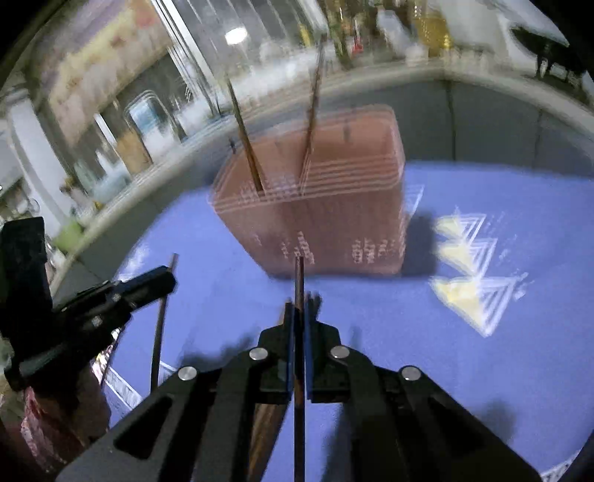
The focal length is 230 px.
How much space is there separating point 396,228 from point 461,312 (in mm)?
90

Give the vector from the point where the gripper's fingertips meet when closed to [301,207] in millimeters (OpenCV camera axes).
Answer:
(0, -71, 37)

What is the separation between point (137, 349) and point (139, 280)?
0.703 ft

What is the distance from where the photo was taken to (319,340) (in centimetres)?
8.3

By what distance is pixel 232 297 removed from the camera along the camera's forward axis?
253 millimetres

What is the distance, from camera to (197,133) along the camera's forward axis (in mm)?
848

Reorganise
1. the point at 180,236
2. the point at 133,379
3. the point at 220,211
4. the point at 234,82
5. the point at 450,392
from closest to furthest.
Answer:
the point at 450,392
the point at 220,211
the point at 133,379
the point at 180,236
the point at 234,82

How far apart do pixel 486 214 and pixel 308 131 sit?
0.720 feet

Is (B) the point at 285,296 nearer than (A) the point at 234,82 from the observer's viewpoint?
Yes

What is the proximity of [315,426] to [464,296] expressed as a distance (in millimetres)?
160

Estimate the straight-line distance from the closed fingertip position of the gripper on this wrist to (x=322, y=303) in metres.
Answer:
0.08

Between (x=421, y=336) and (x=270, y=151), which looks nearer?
(x=421, y=336)

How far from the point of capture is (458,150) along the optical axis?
0.64 m

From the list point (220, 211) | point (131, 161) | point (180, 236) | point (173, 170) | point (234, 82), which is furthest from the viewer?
point (131, 161)

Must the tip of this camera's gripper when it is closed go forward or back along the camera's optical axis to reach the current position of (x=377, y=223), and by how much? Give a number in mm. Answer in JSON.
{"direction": "forward", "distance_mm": 31}

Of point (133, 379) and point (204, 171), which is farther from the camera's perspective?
point (204, 171)

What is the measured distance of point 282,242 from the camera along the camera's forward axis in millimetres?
208

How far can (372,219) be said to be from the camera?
6.23 inches

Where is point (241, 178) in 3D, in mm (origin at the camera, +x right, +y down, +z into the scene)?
(-62, -81, 231)

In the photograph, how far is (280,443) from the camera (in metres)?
0.13

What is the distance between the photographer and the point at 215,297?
0.864ft

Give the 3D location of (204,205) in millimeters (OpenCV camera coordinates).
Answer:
(-214, -109, 474)

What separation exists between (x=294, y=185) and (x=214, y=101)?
0.92 metres

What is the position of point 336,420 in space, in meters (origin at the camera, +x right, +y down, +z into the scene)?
(0.028, 0.124, 0.135)

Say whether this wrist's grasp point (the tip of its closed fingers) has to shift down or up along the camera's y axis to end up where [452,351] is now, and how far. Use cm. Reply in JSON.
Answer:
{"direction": "down", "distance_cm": 3.7}

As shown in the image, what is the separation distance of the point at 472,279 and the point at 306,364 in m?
0.18

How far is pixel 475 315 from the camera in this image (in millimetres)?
139
